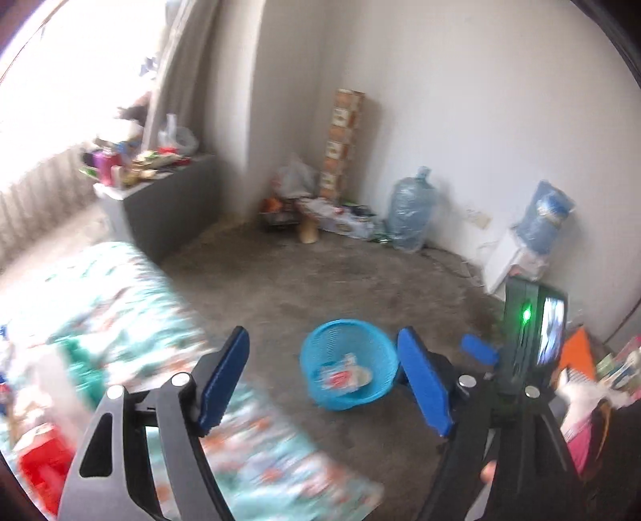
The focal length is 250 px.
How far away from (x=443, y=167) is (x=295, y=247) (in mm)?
991

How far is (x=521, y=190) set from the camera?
3.429 feet

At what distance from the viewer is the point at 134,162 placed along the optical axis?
0.813m

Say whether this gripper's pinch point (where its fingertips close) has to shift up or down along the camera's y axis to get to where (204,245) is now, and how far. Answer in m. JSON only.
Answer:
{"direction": "up", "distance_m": 0.160}

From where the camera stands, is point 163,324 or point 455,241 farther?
point 455,241

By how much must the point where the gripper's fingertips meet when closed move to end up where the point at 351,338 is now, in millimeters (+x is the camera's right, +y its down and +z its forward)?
(93, 173, 600)

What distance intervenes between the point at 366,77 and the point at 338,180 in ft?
2.308

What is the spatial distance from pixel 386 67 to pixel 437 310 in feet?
4.563

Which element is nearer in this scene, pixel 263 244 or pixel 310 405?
pixel 310 405

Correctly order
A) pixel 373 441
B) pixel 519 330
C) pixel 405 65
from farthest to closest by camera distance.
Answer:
pixel 405 65
pixel 373 441
pixel 519 330

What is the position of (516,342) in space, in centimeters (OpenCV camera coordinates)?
(11.7, 4.3, 10.9)

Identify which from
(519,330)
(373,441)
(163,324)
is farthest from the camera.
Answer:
(373,441)

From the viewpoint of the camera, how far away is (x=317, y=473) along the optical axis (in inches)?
8.08

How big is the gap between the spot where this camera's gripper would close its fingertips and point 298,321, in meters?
0.828

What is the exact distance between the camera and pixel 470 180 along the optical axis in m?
1.202

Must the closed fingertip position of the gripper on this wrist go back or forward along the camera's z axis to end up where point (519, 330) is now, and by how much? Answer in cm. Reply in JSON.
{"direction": "back", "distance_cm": 2.2}

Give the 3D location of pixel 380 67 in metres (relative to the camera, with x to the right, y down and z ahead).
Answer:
(0.350, -1.196, 1.057)

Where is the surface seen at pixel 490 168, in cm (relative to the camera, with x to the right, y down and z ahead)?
(98.6, -59.2, 109.2)

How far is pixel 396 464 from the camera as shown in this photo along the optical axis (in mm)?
568

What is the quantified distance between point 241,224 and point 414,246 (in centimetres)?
102.2

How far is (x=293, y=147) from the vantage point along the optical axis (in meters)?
1.412

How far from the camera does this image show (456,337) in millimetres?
978

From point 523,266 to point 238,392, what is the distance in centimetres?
146.4

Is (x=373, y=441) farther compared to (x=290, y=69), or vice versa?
(x=290, y=69)

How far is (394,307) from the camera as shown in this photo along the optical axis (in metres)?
1.065

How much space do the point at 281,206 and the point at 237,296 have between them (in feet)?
1.879

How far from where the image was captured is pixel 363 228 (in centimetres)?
136.0
